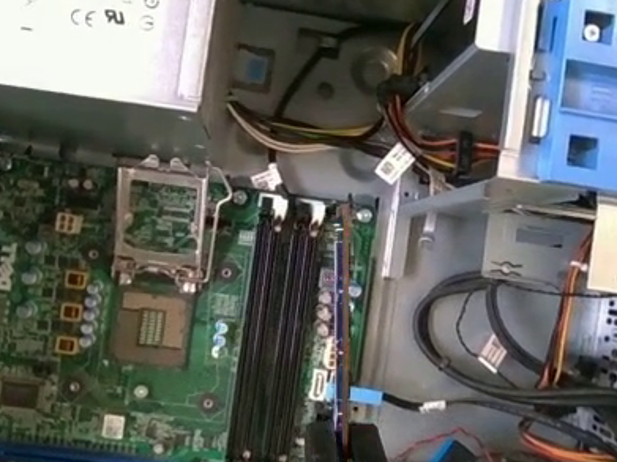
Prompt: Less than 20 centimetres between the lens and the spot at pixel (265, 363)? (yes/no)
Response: no

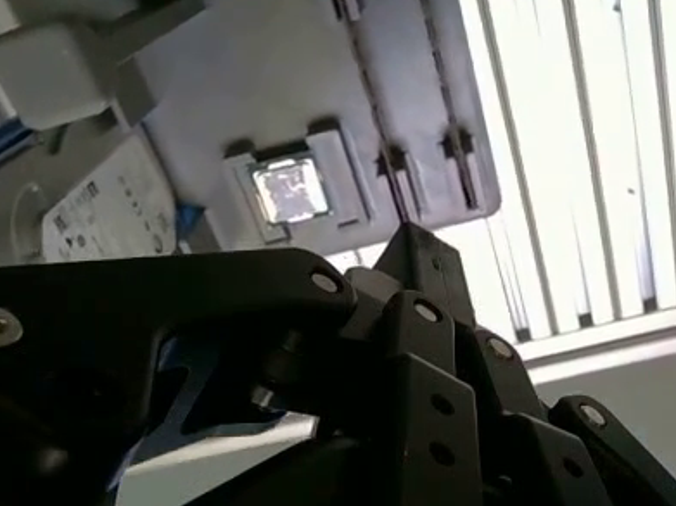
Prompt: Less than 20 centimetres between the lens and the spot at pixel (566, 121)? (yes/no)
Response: no

